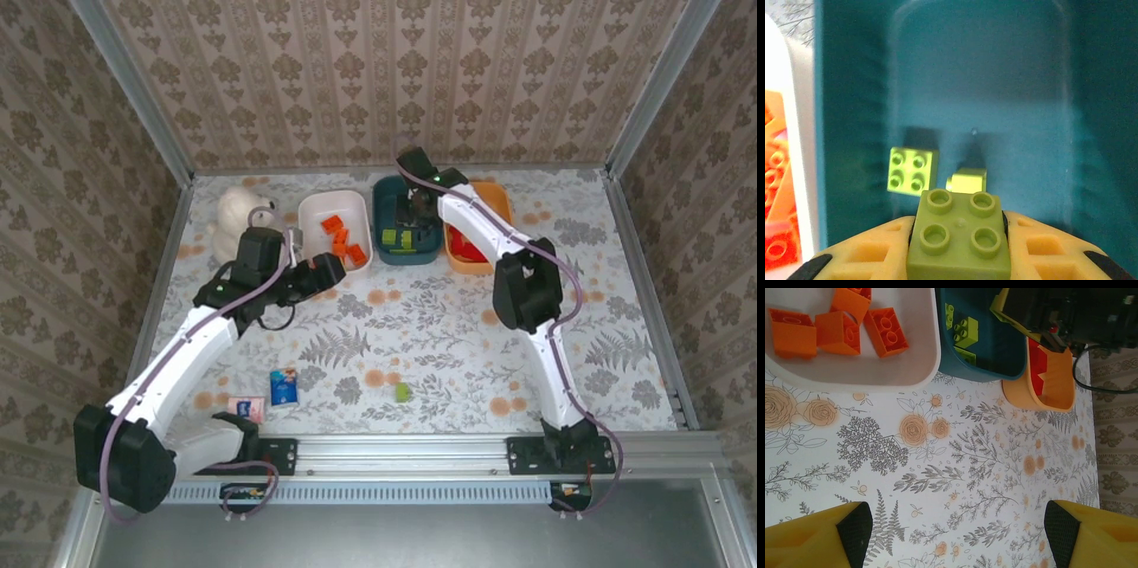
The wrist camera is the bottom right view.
<question>Which way is the white tub at (928, 370) from the hand, and how far along each of the hand's axes?
[A] right 2.9 cm, down 2.3 cm, forward 17.4 cm
[B] right 2.9 cm, up 2.3 cm, forward 17.4 cm
[C] left 2.9 cm, down 2.3 cm, forward 17.4 cm
[D] left 2.9 cm, up 2.3 cm, forward 17.4 cm</question>
<answer>D</answer>
